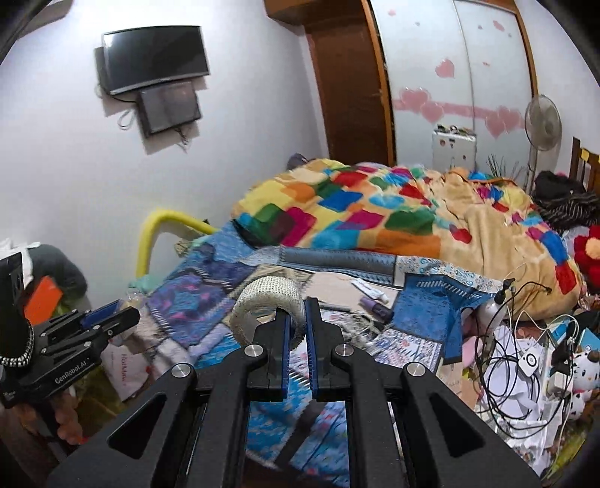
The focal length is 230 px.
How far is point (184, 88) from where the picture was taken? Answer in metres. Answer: about 1.016 m
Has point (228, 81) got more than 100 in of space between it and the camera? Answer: no
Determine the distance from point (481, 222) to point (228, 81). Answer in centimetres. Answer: about 177.8 cm
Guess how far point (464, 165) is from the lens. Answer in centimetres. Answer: about 126.6 cm
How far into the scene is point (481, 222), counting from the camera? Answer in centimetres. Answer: about 52.8 cm
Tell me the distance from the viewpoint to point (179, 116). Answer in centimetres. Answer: about 105.1 cm
